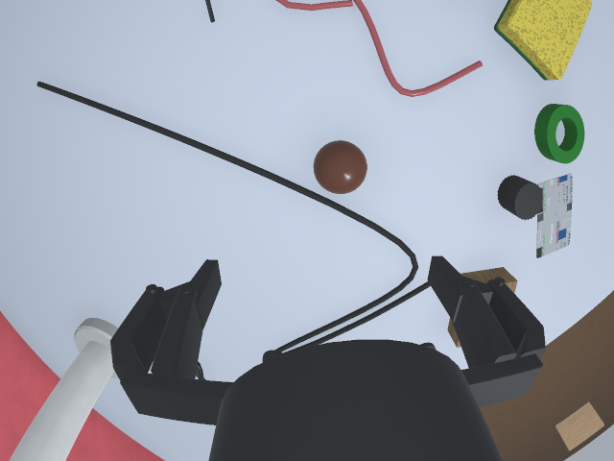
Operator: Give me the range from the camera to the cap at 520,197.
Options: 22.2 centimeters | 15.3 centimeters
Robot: 22.2 centimeters
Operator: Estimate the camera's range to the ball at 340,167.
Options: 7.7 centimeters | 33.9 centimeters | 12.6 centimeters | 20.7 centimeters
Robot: 20.7 centimeters
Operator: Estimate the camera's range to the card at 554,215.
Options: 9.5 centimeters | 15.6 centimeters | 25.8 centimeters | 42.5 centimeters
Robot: 25.8 centimeters
